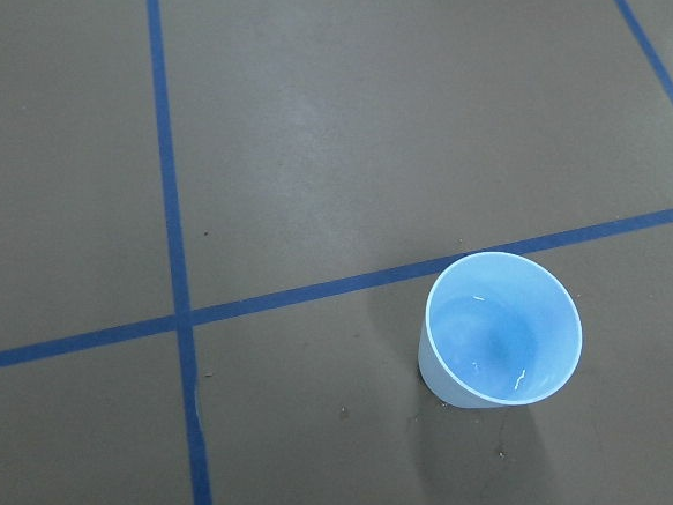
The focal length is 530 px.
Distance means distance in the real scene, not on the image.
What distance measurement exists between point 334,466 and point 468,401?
0.09 meters

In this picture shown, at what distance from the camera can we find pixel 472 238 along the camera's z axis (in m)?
0.38

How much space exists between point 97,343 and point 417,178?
9.58 inches

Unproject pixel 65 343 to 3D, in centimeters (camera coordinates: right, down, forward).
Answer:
(-16.4, 5.5, 32.5)

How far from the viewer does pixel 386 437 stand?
312 mm

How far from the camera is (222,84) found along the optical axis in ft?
1.39

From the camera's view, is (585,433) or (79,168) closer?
(585,433)

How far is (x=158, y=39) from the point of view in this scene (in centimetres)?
43.8

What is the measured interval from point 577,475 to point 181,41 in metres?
0.43

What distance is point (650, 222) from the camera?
0.39 meters

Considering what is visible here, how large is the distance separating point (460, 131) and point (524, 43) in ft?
0.40

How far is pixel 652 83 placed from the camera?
453 mm

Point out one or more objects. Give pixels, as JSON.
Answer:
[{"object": "water", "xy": [499, 357]}]

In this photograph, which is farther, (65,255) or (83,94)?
(83,94)

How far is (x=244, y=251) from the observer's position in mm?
360

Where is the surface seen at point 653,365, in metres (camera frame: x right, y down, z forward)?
(0.205, 0.073, 0.343)

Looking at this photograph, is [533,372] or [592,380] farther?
[592,380]

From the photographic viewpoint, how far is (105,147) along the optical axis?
390 millimetres
